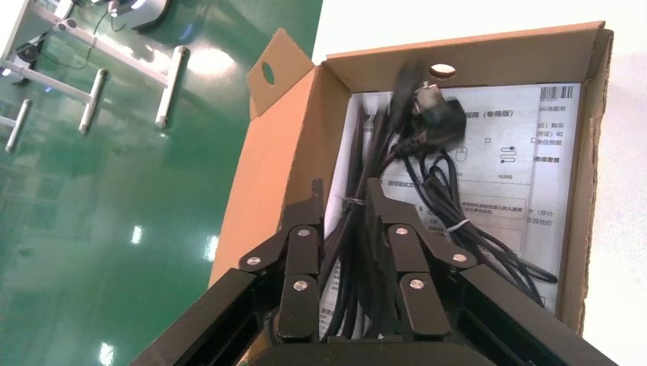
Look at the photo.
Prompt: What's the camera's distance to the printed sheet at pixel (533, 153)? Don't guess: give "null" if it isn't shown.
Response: 8.6 in

